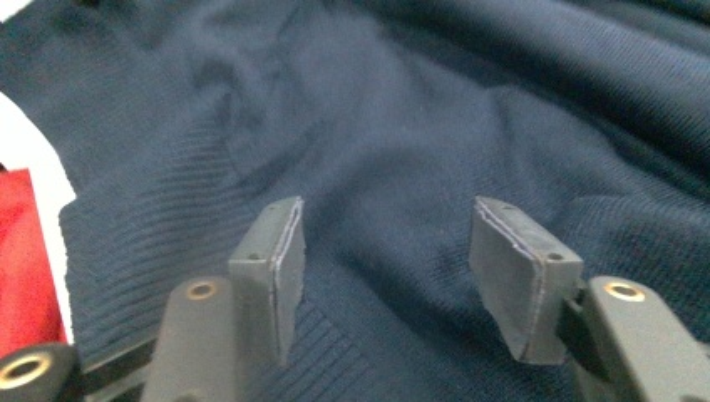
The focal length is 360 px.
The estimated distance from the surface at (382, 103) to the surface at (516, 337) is fourteen centimetres.
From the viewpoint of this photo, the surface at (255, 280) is seven centimetres away.
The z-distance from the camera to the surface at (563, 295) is seven centimetres.
